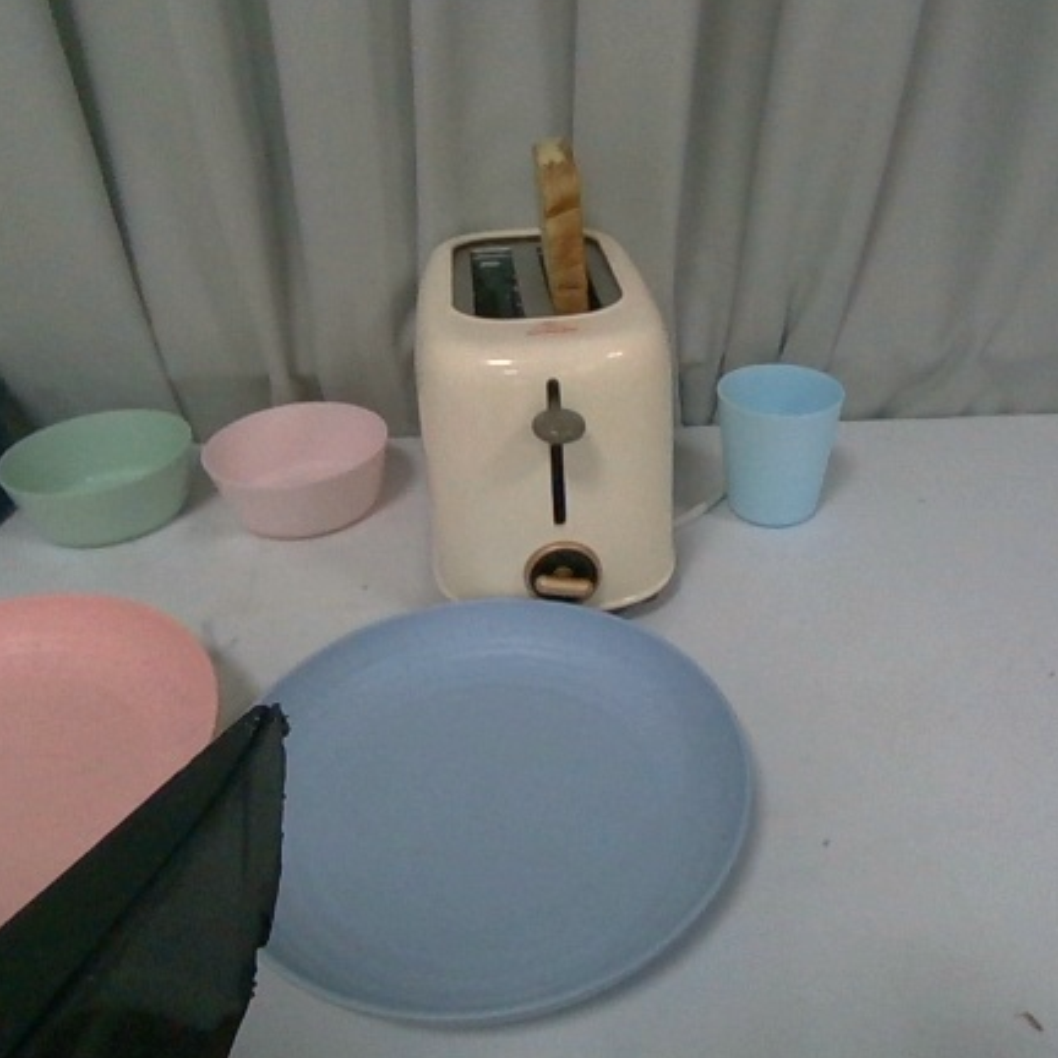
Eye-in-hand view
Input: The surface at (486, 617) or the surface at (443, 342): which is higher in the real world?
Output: the surface at (443, 342)
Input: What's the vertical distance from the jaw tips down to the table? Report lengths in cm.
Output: 26.7 cm
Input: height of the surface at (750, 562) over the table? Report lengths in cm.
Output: 0.0 cm
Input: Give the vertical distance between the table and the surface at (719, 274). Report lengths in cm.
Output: 12.7 cm
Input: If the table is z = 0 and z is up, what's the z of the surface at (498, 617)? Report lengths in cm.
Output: 2.5 cm
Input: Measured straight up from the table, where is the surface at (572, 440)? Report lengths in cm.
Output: 13.1 cm
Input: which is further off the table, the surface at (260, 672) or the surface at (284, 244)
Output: the surface at (284, 244)
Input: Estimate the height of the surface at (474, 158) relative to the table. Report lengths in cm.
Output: 21.1 cm
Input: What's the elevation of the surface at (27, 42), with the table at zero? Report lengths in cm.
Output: 28.7 cm
